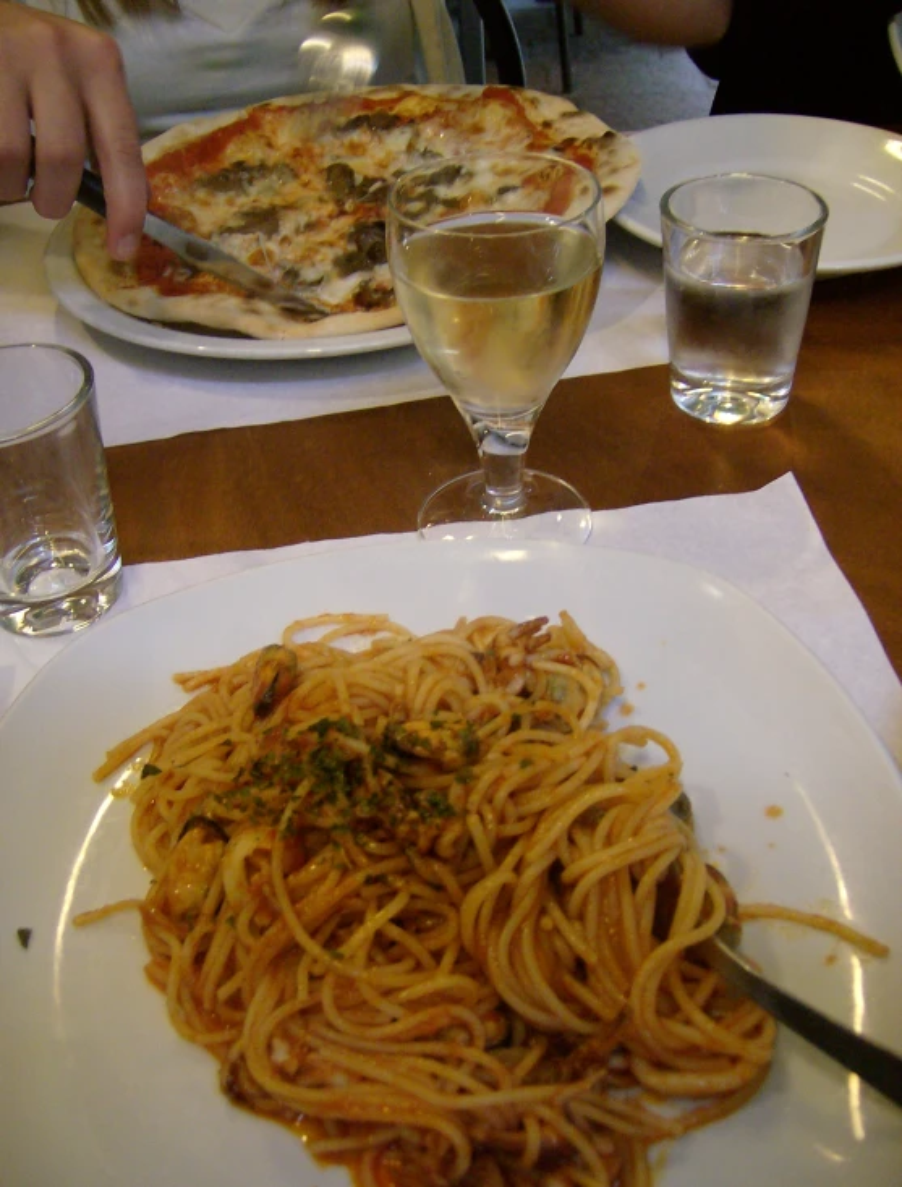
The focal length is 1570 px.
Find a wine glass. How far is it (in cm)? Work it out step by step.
Pixel: (497, 321)
Opposite edges: (491, 153), (507, 538)
Apparent size = √((507 - 491)² + (538 - 153)²) = 385 px
Real size ≈ 14.7 cm
Depth = focal length × real size / apparent size = 1570 × 14.7 / 385 = 59.9 cm
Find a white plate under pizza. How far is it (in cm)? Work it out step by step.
Pixel: (311, 211)
Opposite edges: (59, 293), (588, 114)
Apparent size = √((588 - 59)² + (293 - 114)²) = 558 px
Real size ≈ 29.2 cm
Depth = focal length × real size / apparent size = 1570 × 29.2 / 558 = 82.2 cm
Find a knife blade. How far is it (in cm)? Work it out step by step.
Pixel: (203, 253)
Opposite edges: (80, 185), (323, 314)
Apparent size = √((323 - 80)² + (314 - 185)²) = 275 px
Real size ≈ 12.6 cm
Depth = focal length × real size / apparent size = 1570 × 12.6 / 275 = 71.9 cm
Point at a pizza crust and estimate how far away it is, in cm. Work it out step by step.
Pixel: (340, 323)
Opposite edges: (93, 289), (617, 133)
Apparent size = √((617 - 93)² + (289 - 133)²) = 547 px
Real size ≈ 25.7 cm
Depth = focal length × real size / apparent size = 1570 × 25.7 / 547 = 73.8 cm
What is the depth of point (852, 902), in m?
0.47
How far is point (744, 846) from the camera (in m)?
0.49
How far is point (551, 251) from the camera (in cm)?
58.4
